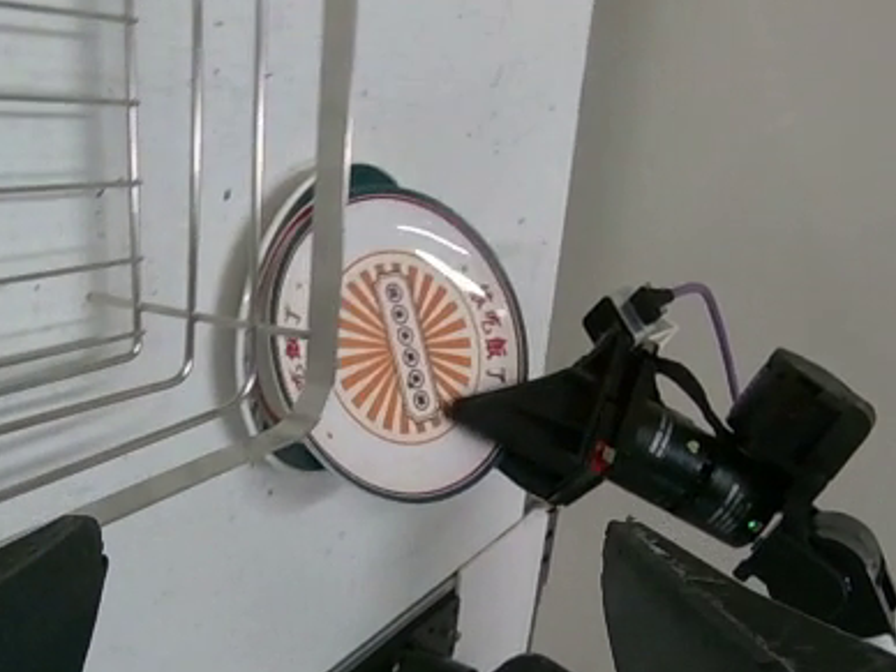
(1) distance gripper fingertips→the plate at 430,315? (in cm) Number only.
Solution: 41.3
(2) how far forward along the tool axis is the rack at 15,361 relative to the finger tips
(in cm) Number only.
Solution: 16.7
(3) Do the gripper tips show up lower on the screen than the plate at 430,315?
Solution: yes
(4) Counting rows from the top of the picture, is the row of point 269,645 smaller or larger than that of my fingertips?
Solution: larger
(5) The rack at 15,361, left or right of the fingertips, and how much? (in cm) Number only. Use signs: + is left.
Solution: +14.0
